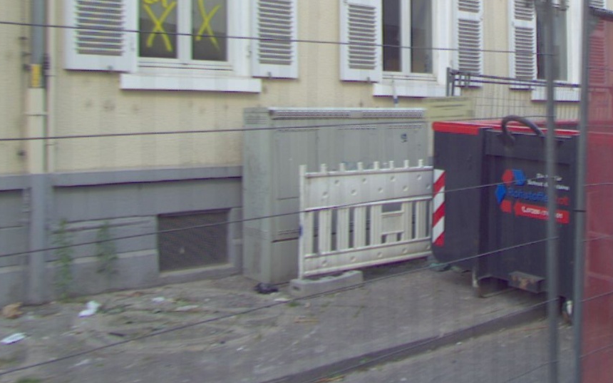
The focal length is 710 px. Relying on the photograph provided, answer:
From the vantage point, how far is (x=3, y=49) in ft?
19.6

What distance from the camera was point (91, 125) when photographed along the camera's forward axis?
254 inches

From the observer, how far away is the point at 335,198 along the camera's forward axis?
6.64 metres

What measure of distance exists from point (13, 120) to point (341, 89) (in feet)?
10.7

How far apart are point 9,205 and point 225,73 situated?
229 cm

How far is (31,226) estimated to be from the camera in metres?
6.19

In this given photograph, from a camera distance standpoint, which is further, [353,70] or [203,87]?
[353,70]

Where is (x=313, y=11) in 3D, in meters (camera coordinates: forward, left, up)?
(7.56, -0.09, 1.88)

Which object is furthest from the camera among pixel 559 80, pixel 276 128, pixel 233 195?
pixel 233 195

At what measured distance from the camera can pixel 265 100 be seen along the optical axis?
24.0 feet

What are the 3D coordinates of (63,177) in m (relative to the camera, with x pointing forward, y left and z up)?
(6.25, 1.99, 0.14)

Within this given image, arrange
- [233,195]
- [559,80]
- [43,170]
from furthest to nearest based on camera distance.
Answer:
[233,195], [43,170], [559,80]

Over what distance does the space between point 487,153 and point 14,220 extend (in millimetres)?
3943

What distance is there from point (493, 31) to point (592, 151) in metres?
6.42

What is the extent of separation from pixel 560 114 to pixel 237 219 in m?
4.66

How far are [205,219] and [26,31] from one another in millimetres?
2289

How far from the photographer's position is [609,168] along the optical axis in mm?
3166

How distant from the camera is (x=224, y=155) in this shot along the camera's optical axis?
7128 millimetres

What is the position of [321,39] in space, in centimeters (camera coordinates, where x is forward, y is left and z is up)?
(765, -17, 159)

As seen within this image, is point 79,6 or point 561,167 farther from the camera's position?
point 79,6

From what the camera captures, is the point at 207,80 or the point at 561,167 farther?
the point at 207,80

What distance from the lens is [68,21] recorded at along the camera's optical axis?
6235mm

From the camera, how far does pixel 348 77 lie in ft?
25.6
